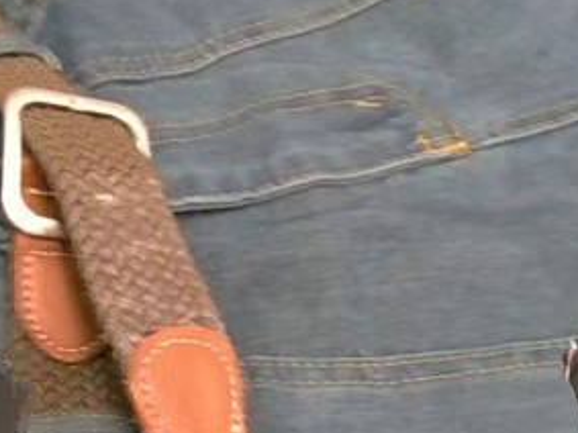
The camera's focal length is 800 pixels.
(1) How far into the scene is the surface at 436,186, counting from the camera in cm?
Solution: 28.8 cm
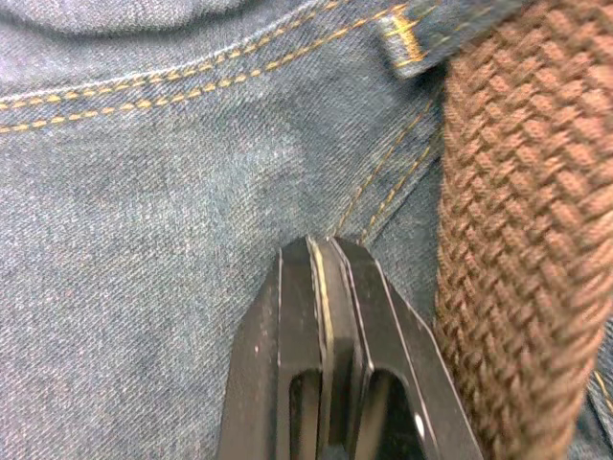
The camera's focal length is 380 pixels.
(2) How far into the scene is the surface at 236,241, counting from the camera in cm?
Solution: 9.1 cm
